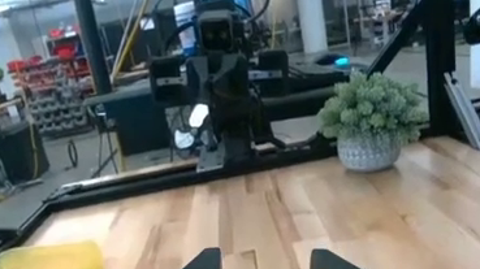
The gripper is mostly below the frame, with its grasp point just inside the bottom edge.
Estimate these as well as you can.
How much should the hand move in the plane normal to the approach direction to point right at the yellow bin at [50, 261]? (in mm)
left by 173 mm; down by 133 mm

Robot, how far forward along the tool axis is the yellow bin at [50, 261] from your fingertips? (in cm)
24.0 cm

